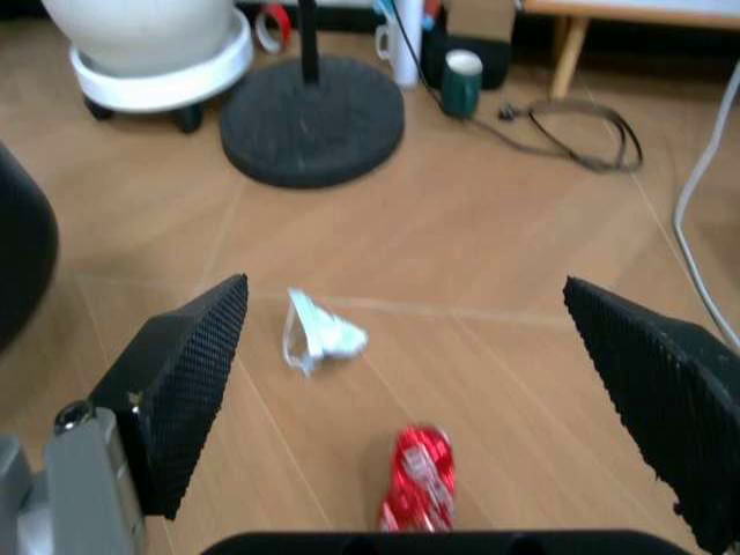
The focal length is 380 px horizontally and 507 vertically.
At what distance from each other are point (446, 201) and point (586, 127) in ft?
1.385

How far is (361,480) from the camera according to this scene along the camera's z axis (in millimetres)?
454

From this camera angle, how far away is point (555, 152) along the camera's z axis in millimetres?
823

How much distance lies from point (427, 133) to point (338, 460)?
603 mm

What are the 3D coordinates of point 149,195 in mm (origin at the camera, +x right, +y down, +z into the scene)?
(-429, -124, 736)

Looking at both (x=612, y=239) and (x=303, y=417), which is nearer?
(x=303, y=417)

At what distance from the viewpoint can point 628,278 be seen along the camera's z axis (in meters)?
0.629

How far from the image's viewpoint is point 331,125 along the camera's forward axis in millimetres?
778

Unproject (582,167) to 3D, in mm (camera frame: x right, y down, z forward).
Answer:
(465, -181, 796)

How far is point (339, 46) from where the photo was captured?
1.119 m

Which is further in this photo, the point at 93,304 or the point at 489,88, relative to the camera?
the point at 489,88

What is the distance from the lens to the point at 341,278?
0.625m

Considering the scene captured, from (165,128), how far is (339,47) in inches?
20.69

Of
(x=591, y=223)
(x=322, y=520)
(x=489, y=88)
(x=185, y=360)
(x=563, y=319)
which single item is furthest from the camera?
(x=489, y=88)

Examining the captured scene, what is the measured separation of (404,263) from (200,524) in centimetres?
41.0

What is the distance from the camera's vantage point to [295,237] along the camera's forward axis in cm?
67.7

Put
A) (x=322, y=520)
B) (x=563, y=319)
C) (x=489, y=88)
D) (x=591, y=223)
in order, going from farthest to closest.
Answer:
1. (x=489, y=88)
2. (x=591, y=223)
3. (x=563, y=319)
4. (x=322, y=520)

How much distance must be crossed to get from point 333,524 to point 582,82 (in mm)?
1038

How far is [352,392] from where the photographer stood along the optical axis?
516 mm

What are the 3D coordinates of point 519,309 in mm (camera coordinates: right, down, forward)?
(246, 36, 595)

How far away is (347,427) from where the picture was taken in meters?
0.489

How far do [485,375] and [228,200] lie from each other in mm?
531

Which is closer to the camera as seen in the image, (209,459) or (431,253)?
(209,459)
